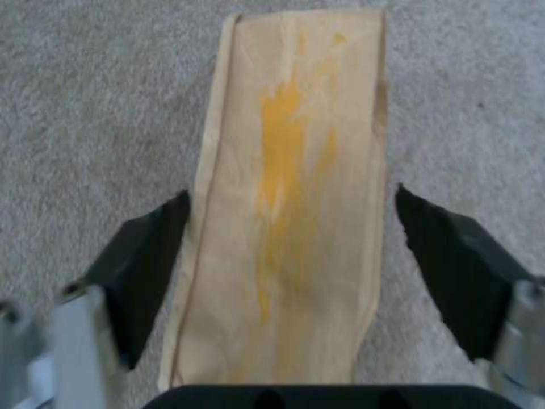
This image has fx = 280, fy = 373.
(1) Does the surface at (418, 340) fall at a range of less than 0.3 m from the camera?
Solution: Yep
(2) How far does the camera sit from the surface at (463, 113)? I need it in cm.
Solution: It's about 22.4 cm away.
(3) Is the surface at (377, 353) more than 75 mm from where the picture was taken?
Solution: Yep
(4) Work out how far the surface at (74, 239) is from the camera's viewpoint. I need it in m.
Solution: It's about 0.183 m away.
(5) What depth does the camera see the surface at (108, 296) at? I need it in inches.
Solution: Roughly 2.8 in.
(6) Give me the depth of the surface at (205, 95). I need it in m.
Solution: 0.209 m or so.
